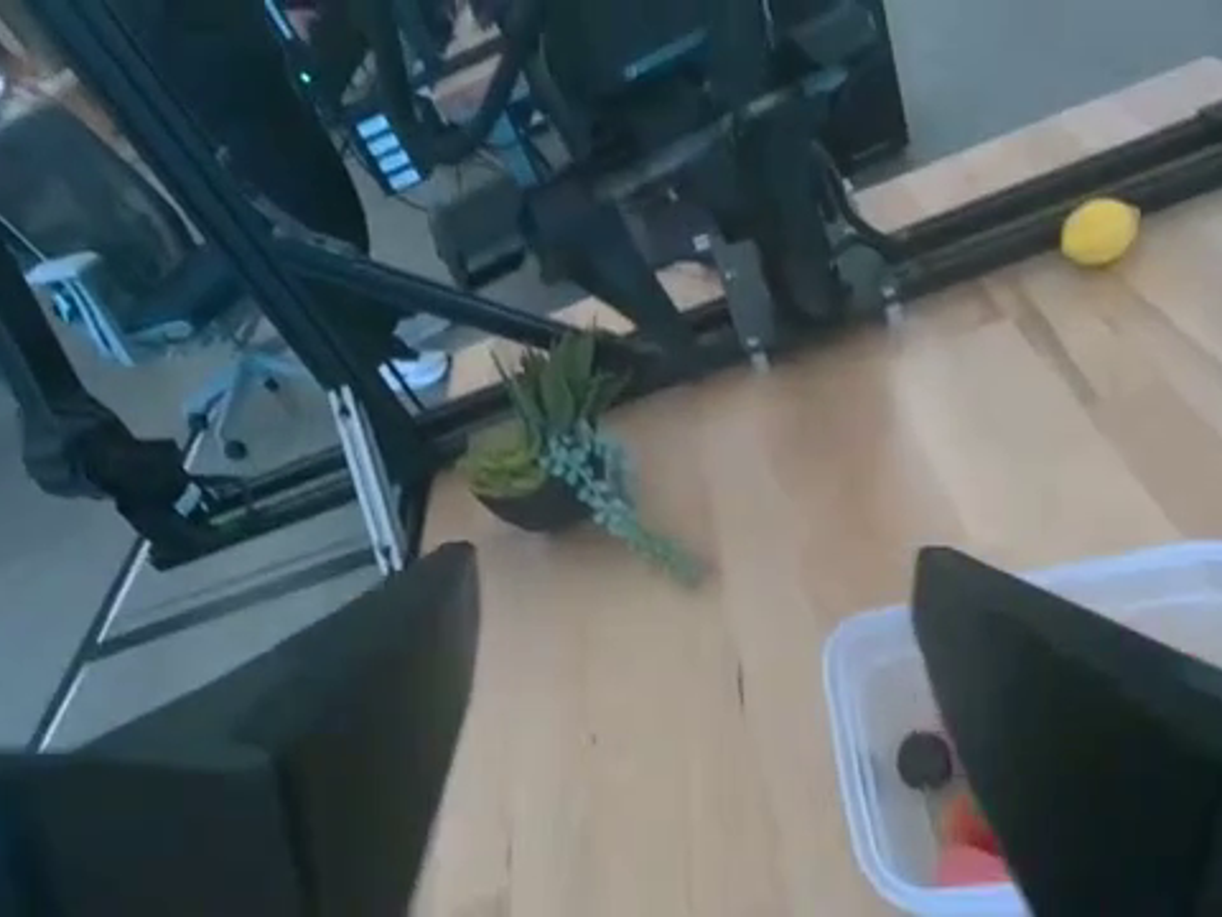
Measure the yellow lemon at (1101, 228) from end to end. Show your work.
True span ≈ 4.8 cm
Edges: (1101, 199), (1101, 266)
Apparent span = 266 − 199 = 67 px
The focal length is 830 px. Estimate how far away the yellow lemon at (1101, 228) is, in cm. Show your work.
Distance = focal length × true span ÷ apparent span = 830 × 4.8 ÷ 67 = 59.5 cm
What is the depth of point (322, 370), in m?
0.624
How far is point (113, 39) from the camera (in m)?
0.465
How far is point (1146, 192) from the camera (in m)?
0.610
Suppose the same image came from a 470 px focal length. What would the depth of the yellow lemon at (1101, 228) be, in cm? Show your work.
Distance = focal length × true span ÷ apparent span = 470 × 4.8 ÷ 67 = 33.7 cm
